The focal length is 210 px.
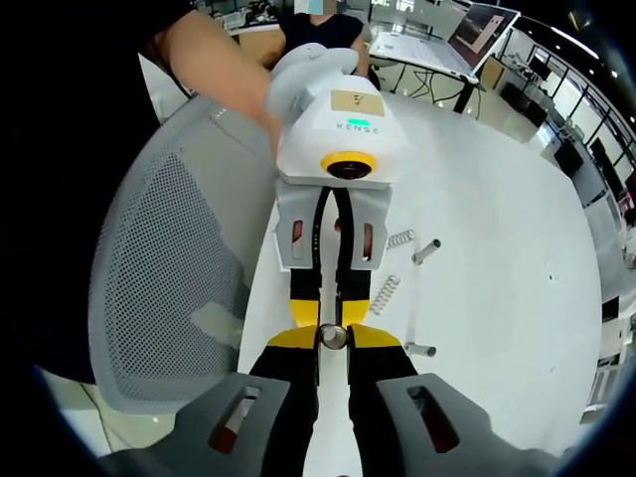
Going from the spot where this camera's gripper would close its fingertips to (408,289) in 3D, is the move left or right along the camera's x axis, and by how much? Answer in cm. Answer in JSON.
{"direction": "right", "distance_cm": 10.1}

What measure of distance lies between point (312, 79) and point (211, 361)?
28.1 cm

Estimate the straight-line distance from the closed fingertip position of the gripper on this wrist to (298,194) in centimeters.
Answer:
9.3

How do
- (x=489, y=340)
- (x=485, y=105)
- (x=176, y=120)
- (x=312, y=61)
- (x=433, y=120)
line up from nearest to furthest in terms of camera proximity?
(x=312, y=61) → (x=176, y=120) → (x=489, y=340) → (x=433, y=120) → (x=485, y=105)

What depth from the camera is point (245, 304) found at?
26.7cm

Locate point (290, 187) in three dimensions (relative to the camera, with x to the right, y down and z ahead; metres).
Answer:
(-0.024, -0.032, 0.139)

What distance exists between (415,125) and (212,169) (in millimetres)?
421

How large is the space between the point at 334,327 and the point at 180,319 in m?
0.170

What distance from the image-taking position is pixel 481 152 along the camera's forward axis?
1.262 feet

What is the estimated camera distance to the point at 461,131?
0.414 meters

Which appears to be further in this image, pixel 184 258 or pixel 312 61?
pixel 184 258

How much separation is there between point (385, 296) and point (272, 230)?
6.73 inches

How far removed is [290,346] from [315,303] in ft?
0.202

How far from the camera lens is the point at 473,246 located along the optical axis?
10.96 inches

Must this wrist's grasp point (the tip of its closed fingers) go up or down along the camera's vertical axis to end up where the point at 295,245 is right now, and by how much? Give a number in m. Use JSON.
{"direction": "up", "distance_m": 0.054}

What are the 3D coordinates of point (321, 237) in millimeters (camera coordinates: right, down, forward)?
(-7, 2, 279)

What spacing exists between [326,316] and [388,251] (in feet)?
0.380

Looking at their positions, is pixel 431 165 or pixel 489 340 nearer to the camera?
pixel 489 340

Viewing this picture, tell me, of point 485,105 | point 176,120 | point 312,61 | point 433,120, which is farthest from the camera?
point 485,105

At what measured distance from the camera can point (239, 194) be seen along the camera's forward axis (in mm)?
269

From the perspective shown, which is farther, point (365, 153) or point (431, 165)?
point (431, 165)

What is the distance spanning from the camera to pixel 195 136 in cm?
19.5

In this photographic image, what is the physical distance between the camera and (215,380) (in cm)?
18.1

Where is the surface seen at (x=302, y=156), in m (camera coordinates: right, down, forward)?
(-0.012, -0.039, 0.098)

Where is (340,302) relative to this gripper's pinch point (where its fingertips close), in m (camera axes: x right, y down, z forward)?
(0.006, -0.013, 0.022)

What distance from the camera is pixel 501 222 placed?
301 millimetres

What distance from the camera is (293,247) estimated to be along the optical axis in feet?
0.469
